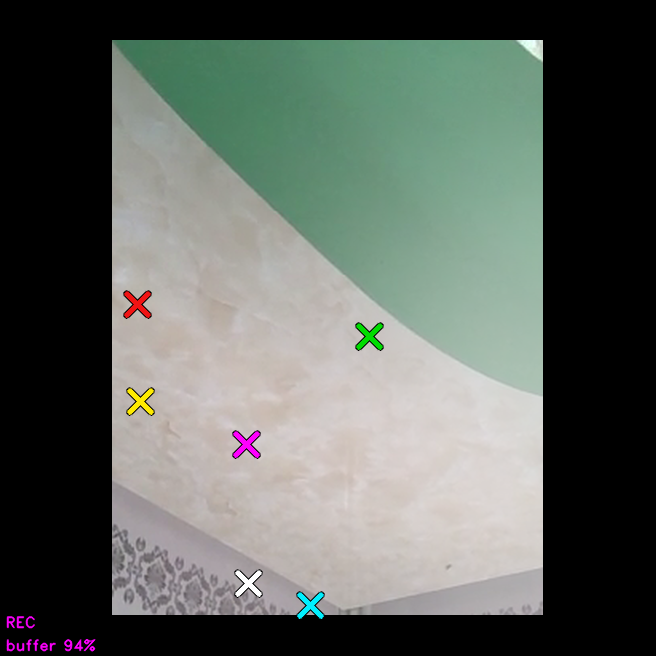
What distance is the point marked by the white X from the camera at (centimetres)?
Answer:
77.7 centimeters
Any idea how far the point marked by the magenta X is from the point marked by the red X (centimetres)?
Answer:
18.8 centimeters
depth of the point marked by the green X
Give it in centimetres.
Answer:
48.0 centimeters
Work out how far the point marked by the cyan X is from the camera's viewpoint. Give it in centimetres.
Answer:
87.0 centimeters
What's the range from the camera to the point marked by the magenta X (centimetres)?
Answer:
59.0 centimeters
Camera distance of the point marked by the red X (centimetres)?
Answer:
46.3 centimeters
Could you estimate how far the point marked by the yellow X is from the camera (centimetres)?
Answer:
54.6 centimeters
